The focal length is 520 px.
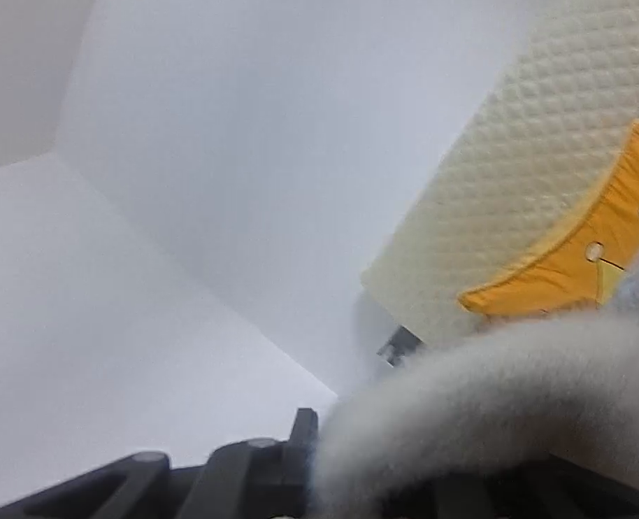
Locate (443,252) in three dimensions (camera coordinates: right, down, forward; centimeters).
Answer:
(36.6, -2.2, 149.5)

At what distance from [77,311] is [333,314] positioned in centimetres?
93.3

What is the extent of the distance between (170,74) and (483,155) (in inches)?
48.95

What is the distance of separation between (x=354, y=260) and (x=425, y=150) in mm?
467

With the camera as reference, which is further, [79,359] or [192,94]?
[192,94]

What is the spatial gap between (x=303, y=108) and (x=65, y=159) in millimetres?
1267

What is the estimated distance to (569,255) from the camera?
3.786 ft

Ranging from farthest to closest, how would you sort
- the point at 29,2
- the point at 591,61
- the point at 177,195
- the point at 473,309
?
the point at 177,195 → the point at 29,2 → the point at 473,309 → the point at 591,61

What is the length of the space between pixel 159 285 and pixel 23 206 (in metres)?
0.656

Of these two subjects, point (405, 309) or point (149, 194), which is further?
point (149, 194)

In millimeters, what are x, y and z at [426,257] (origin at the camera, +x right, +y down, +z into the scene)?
(320, -7, 1533)

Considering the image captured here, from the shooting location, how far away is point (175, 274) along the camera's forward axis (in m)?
2.081

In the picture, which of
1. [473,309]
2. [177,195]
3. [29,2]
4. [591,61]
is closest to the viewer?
[591,61]

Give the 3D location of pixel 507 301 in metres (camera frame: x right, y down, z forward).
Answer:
(0.483, 0.103, 1.265)

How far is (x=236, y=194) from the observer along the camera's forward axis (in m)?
1.933

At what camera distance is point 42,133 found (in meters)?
2.019

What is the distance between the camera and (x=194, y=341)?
1.879 meters

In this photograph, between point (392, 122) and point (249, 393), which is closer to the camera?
point (392, 122)

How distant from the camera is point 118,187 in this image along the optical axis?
2.163m

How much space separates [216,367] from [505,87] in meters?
1.358

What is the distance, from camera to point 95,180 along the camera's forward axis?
2.203 m

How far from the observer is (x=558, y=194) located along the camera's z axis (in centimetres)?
125.6

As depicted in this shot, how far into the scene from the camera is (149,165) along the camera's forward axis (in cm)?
205.9
